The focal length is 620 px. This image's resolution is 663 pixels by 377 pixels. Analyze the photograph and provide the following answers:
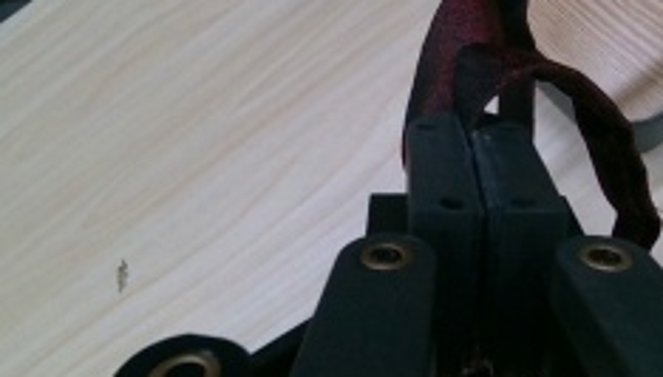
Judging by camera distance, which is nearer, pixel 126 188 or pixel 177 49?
pixel 126 188

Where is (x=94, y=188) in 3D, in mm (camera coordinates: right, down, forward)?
(-121, -1, 341)

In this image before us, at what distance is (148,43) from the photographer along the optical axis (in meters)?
0.370

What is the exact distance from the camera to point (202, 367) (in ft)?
0.216

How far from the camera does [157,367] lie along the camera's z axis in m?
0.065

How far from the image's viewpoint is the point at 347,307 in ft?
0.223

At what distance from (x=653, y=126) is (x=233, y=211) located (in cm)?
19.0

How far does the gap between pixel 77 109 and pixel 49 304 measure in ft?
0.369

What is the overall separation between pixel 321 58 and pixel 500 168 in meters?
0.237

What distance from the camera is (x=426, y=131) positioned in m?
0.108

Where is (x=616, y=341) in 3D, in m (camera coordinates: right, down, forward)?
(0.028, 0.015, 0.059)

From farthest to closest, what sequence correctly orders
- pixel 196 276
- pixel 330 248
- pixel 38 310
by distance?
pixel 38 310
pixel 196 276
pixel 330 248

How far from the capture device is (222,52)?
34.6 centimetres

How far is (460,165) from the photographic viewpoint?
3.72 inches

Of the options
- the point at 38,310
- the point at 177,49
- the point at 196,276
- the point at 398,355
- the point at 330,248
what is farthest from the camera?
the point at 177,49

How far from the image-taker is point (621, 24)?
253 mm

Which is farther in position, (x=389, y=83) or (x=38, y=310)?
(x=38, y=310)

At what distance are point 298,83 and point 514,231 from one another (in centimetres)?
24.7

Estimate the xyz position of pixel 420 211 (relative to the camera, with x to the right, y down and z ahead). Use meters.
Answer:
(0.012, 0.003, 0.084)

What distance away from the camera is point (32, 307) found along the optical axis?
32.5 cm

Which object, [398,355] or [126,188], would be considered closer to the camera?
[398,355]

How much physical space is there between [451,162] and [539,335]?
29 millimetres

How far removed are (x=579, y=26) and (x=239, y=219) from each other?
0.180m
